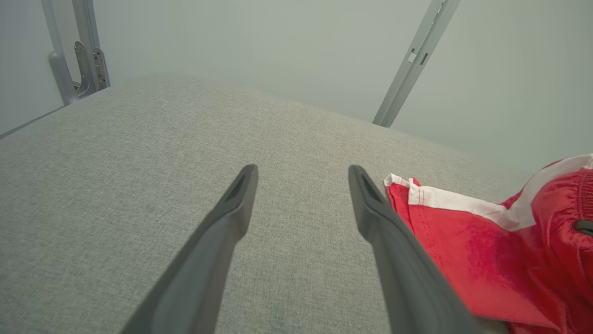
Q1. Is the surface at (x=85, y=42) less than 300 millimetres out from the lens?
A: No
B: Yes
A1. A

Q2. From the camera, how far is the surface at (x=75, y=171)?
A: 189 millimetres
B: 92 millimetres
C: 45 millimetres
A2. A

Q3. I want the one farther from the camera, the surface at (x=255, y=270) or the surface at (x=380, y=207).
A: the surface at (x=255, y=270)
B: the surface at (x=380, y=207)
A3. A

Q4. Would the surface at (x=470, y=277) be more than 90 millimetres from the camera in this shot?
A: No
B: Yes
A4. B

Q5. Is it the surface at (x=156, y=255) or the surface at (x=129, y=201) that's farther from the camera?
A: the surface at (x=156, y=255)
B: the surface at (x=129, y=201)
A5. B

Q6. Straight-line distance, the surface at (x=156, y=255) to the surface at (x=85, y=42)?
A: 851 millimetres
B: 497 millimetres
A6. A

